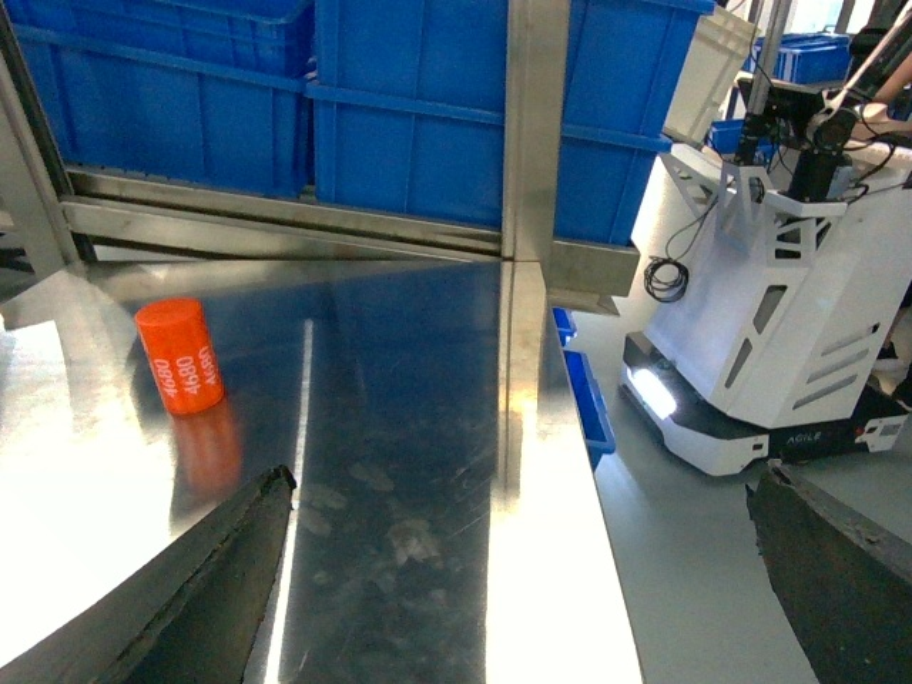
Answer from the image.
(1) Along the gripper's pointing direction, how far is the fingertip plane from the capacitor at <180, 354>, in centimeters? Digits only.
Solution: 29.5
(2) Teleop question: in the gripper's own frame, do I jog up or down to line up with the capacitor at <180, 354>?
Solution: down
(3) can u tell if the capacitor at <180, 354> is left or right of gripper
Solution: left
